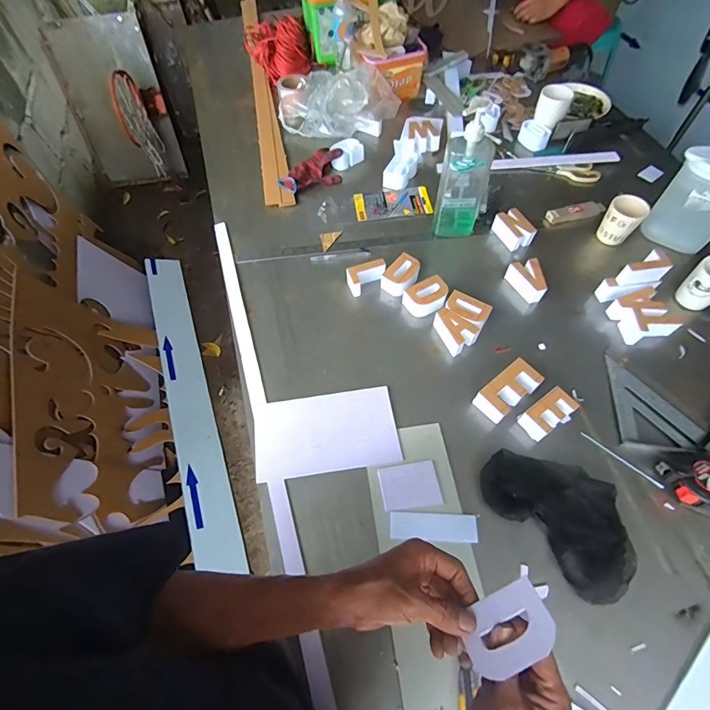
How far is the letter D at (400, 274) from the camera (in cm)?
83.5
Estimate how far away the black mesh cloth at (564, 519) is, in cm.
60.0
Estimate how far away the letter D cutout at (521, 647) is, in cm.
33.9
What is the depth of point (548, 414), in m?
0.65
